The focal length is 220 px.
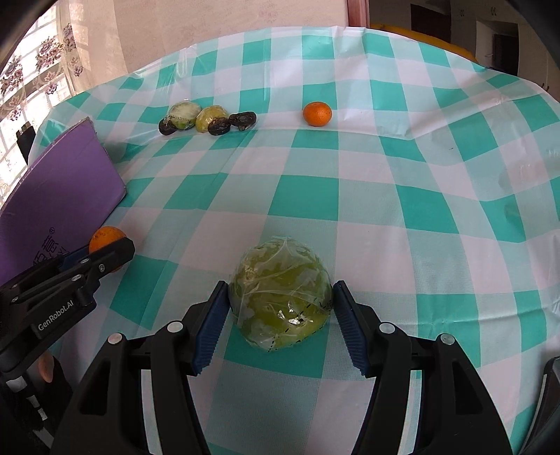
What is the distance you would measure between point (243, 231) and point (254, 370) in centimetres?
10.2

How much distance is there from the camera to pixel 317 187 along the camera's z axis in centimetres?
19.2

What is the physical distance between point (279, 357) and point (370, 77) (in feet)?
1.247

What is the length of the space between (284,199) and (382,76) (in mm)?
282

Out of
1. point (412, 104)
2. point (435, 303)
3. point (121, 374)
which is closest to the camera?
point (121, 374)

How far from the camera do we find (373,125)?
0.868ft

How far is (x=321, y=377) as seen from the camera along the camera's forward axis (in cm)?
9.6

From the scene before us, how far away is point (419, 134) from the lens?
0.765 feet

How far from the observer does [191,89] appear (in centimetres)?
34.0

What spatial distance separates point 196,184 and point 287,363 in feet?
0.629

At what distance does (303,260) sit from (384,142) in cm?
22.4

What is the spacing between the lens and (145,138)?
0.338 m

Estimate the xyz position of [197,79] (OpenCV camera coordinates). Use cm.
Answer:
(-16.9, -30.7, 33.1)

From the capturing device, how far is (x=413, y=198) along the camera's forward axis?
0.565ft

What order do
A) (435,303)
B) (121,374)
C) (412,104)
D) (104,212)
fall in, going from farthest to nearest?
(412,104) > (104,212) > (435,303) > (121,374)

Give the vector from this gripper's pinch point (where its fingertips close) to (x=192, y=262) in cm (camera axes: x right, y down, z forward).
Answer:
(-6.8, -1.4, 2.3)

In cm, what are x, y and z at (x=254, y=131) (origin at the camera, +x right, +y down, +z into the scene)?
(-3.9, -14.5, 28.6)

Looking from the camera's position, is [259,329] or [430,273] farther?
[430,273]

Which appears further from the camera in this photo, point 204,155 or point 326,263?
point 204,155

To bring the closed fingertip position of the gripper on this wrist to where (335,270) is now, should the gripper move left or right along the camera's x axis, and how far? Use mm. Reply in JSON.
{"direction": "right", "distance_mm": 35}

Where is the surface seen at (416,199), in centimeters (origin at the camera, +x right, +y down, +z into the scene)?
(12.5, -3.1, 17.2)

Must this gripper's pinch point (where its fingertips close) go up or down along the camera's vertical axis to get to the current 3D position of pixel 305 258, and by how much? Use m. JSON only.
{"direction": "up", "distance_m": 0.023}

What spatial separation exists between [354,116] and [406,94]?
0.340 ft

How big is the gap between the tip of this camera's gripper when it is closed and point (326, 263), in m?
0.035

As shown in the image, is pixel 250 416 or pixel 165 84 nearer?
pixel 250 416

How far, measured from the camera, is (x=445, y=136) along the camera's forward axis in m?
0.199

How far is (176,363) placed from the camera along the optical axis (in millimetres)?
52
